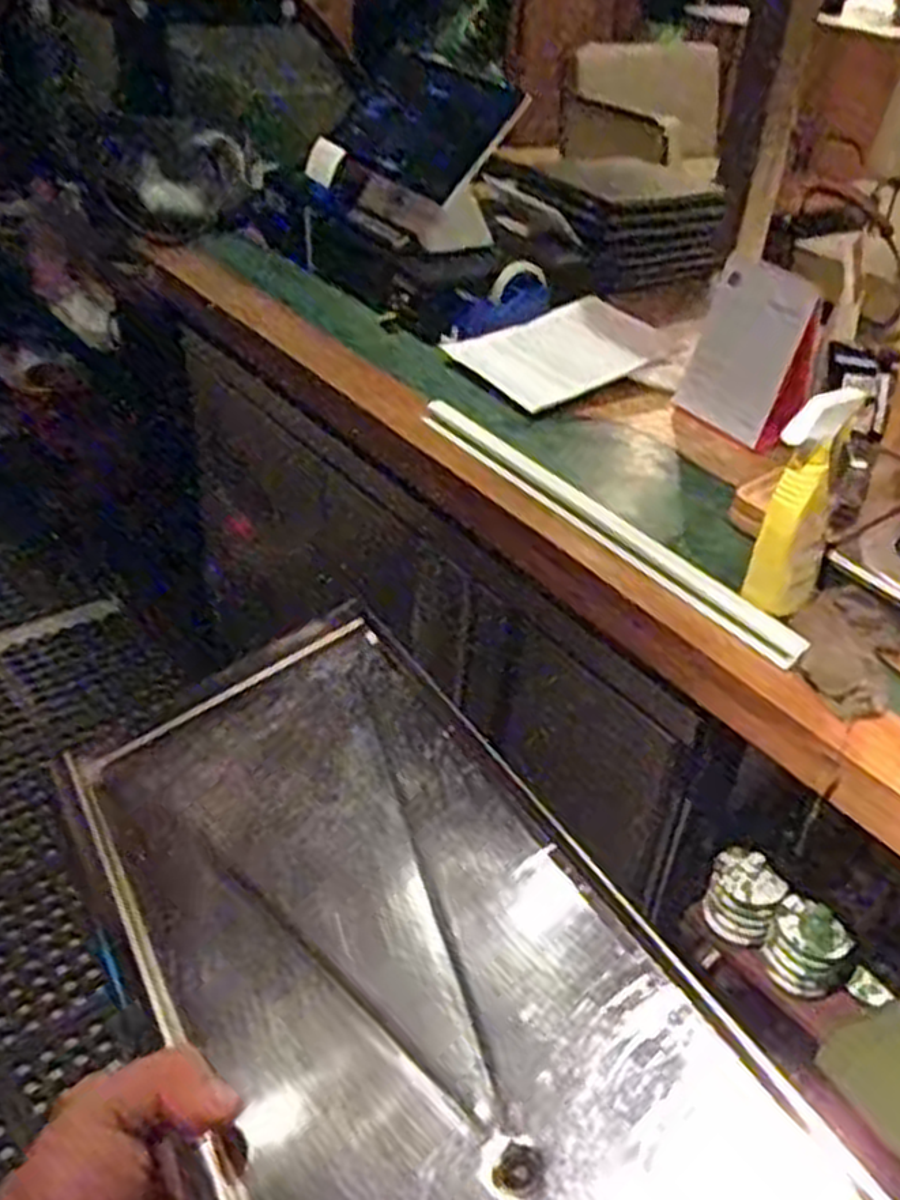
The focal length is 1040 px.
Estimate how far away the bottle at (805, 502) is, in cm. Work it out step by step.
Edges: (833, 390), (768, 615)
True size: about 23.2 cm
Apparent size = sqrt((833 - 768)^2 + (615 - 390)^2) = 234 px
Distance from the camera = focal length * true size / apparent size = 1040 * 23.2 / 234 = 103.1 cm
